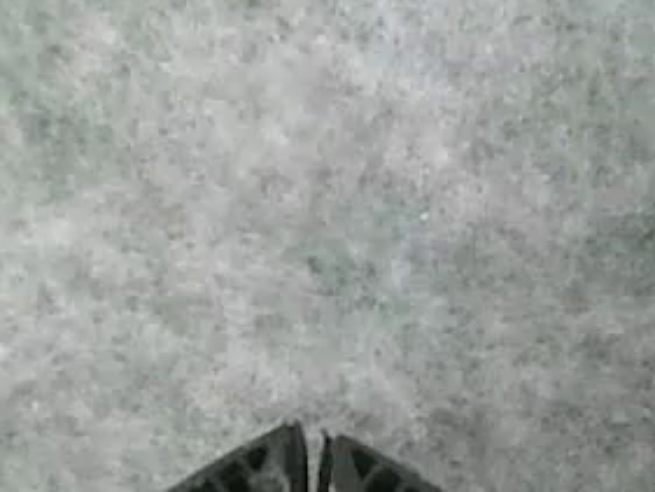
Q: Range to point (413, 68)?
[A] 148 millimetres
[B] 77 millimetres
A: A
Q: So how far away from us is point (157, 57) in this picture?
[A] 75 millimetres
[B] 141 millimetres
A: B
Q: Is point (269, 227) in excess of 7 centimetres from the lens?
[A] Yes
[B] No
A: A
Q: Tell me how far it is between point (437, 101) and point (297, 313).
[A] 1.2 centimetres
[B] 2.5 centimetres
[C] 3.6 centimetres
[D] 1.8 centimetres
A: C
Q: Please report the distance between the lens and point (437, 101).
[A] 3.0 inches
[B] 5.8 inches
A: B
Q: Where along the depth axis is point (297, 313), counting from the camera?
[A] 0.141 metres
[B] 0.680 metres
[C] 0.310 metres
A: A
